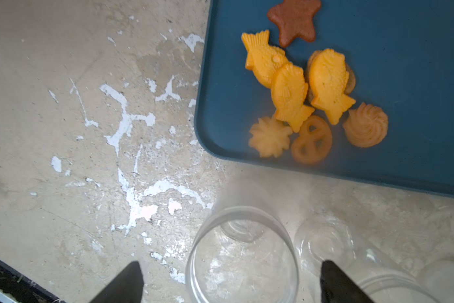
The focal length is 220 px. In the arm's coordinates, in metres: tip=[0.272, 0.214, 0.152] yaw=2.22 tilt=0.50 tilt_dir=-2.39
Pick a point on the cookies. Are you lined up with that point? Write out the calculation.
Cookies: at (290, 90)
Going straight down, the gripper lands at: (237, 204)
Offset right in the picture ≈ 0.048 m
Offset up in the picture ≈ 0.104 m
Picture right, in the arm's axes = (cos(yaw), sin(yaw)) = (cos(2.22), sin(2.22)) = (-0.605, 0.797)
Picture up, in the arm's axes = (-sin(yaw), cos(yaw)) = (-0.797, -0.605)
Move = offset right · picture right + offset up · picture up = 0.048 · (-0.605, 0.797) + 0.104 · (-0.797, -0.605) = (-0.112, -0.025) m
New position = tip + move = (0.272, 0.214) + (-0.112, -0.025) = (0.160, 0.189) m
Length of the move = √((-0.112)² + (-0.025)²) = 0.115 m
Lined up (within 0.02 m)? 0.115 ≥ 0.02, so no
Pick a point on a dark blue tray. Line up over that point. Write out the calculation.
Dark blue tray: at (442, 56)
Going straight down, the gripper lands at: (237, 204)
Offset right in the picture ≈ 0.204 m
Offset up in the picture ≈ 0.144 m
Picture right, in the arm's axes = (cos(yaw), sin(yaw)) = (cos(2.22), sin(2.22)) = (-0.605, 0.797)
Picture up, in the arm's axes = (-sin(yaw), cos(yaw)) = (-0.797, -0.605)
Move = offset right · picture right + offset up · picture up = 0.204 · (-0.605, 0.797) + 0.144 · (-0.797, -0.605) = (-0.238, 0.075) m
New position = tip + move = (0.272, 0.214) + (-0.238, 0.075) = (0.034, 0.289) m
Length of the move = √((-0.238)² + 0.075²) = 0.250 m
Lined up already (within 0.02 m)? 0.250 ≥ 0.02, so no
